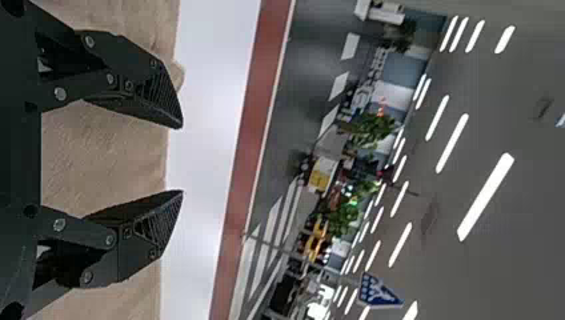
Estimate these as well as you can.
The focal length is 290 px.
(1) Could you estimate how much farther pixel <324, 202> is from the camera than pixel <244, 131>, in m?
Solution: 8.96 metres
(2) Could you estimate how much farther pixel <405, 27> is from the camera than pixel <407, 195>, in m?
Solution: 4.65 metres
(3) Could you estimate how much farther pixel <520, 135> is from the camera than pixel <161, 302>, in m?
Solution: 2.89 metres
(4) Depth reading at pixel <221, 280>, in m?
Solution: 3.65 metres
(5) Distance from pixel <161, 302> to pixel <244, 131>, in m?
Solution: 2.28 metres
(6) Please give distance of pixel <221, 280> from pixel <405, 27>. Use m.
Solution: 13.11 metres
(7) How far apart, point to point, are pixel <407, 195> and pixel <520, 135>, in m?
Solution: 4.79 metres
